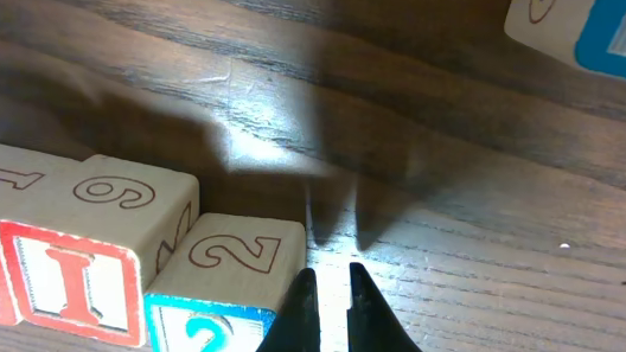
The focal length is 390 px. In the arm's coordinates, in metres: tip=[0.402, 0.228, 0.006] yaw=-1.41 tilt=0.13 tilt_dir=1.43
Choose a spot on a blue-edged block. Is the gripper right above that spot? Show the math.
Blue-edged block: pixel (230, 351)
Spot straight below the gripper: (325, 266)
Gap right in the image ≈ -0.017 m
Gap up in the image ≈ -0.001 m
Image right, in the arm's axes = (cos(yaw), sin(yaw)) = (cos(-1.41), sin(-1.41)) = (0.160, -0.987)
Image up, in the arm's axes = (-sin(yaw), cos(yaw)) = (0.987, 0.160)
Move = gap right · image right + gap up · image up = -0.017 · (0.160, -0.987) + (-0.001) · (0.987, 0.160) = (-0.004, 0.017) m
Target = tip + move = (0.402, 0.228) + (-0.004, 0.017) = (0.398, 0.245) m
Distance to move = √((-0.004)² + 0.017²) = 0.017 m
Lined up (within 0.02 m)? 0.017 < 0.02, so yes
